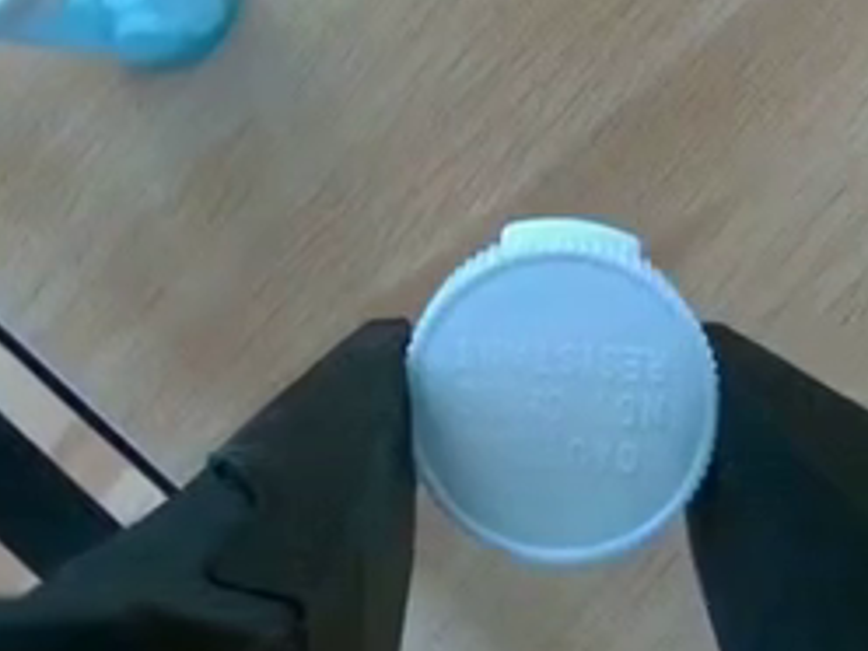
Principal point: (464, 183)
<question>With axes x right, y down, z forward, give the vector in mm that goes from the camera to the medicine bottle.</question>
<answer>(8, 18, 95)</answer>
